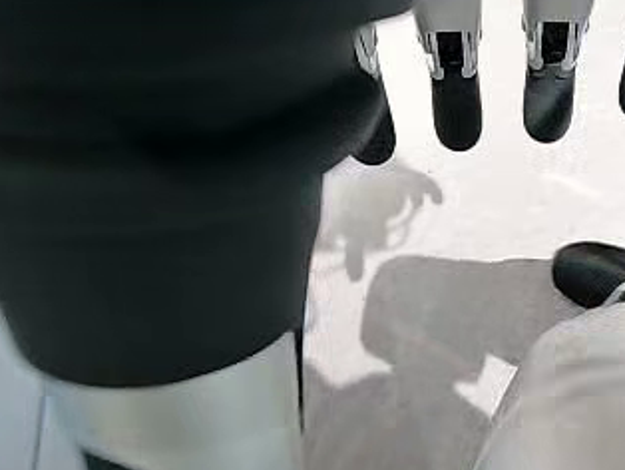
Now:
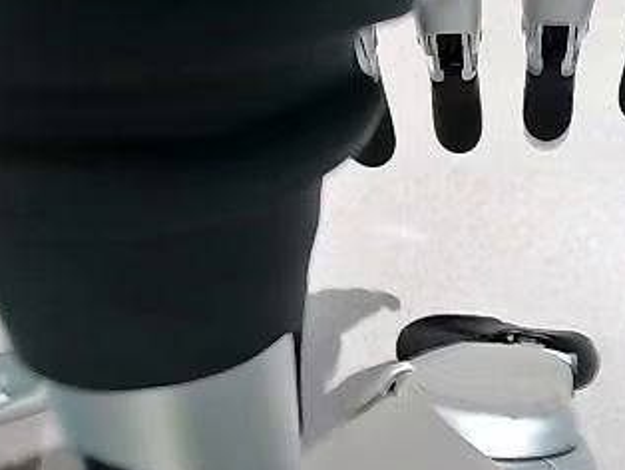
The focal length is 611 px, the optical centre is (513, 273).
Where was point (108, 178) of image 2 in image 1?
on the gripper
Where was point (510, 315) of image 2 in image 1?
out of view
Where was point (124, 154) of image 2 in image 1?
on the gripper
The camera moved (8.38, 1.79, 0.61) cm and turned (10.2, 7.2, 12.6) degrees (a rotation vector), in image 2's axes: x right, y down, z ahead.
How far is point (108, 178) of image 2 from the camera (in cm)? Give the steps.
Same point in image 1: it moves with the camera, so can't triangulate
Depth by eye: about 4.6 cm
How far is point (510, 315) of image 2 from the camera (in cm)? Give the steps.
Same point in image 1: out of view, so can't triangulate
Depth by eye: about 62.7 cm
